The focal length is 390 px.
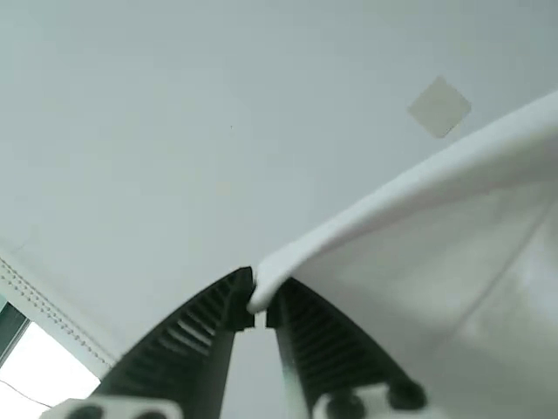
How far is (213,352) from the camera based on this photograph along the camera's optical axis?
0.093 m

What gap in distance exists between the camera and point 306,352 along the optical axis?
0.093m

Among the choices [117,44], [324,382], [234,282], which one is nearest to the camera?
[324,382]

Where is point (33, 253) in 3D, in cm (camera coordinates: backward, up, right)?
(-40.0, -4.3, -24.8)

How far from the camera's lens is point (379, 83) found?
39.1 centimetres

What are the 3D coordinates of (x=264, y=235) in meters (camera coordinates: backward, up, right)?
(-0.402, -0.025, -0.014)

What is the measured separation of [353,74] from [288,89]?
0.217 feet

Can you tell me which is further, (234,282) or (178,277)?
(178,277)

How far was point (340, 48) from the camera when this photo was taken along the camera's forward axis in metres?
0.388

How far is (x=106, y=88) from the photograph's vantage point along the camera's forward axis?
0.387 m

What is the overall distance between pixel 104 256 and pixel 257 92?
22.6 cm

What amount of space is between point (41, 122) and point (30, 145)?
0.083ft

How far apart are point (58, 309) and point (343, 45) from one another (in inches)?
15.36

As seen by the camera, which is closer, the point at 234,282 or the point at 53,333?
the point at 234,282

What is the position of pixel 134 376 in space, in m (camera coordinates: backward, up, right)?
(-0.084, -0.035, -0.030)

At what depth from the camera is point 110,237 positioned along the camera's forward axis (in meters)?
0.400

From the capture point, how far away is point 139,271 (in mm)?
403

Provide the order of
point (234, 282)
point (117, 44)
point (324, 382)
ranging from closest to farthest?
point (324, 382), point (234, 282), point (117, 44)

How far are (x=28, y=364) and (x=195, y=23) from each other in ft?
1.398

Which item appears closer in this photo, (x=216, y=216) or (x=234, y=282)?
(x=234, y=282)

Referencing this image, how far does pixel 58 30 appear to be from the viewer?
1.252 ft

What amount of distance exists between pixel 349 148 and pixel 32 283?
0.348m

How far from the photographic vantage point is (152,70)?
15.20 inches
